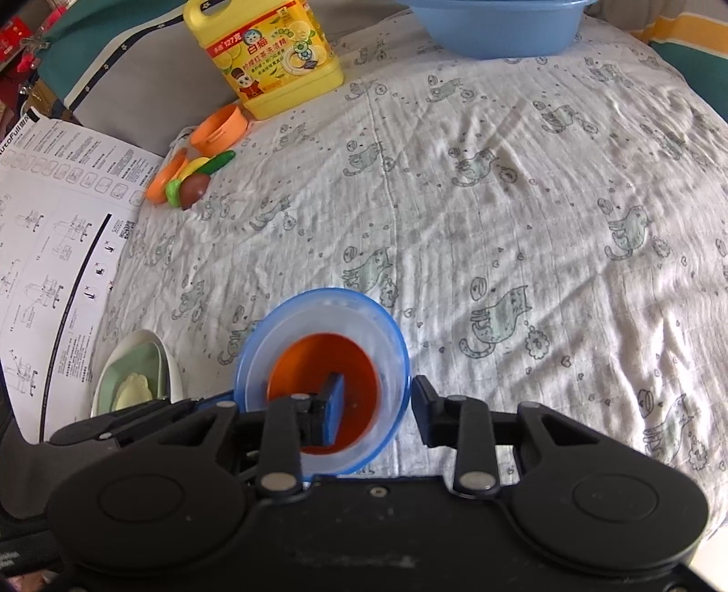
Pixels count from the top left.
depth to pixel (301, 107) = 381 mm.
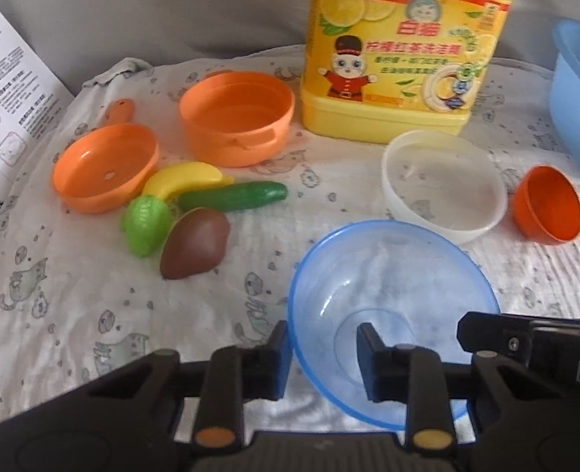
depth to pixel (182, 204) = 247 mm.
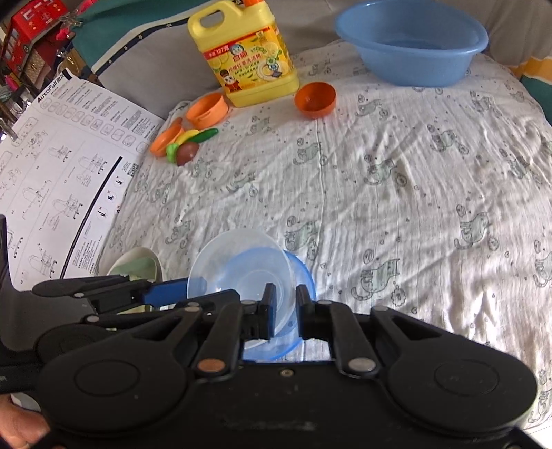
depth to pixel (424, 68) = 282 mm.
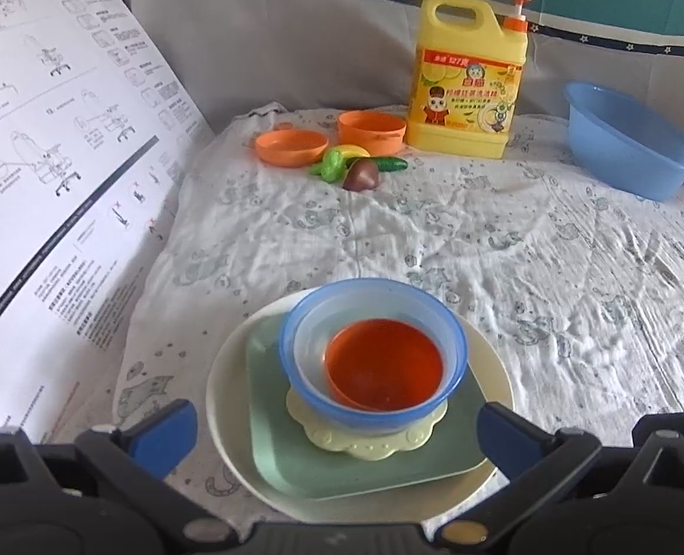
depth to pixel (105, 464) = 73 mm.
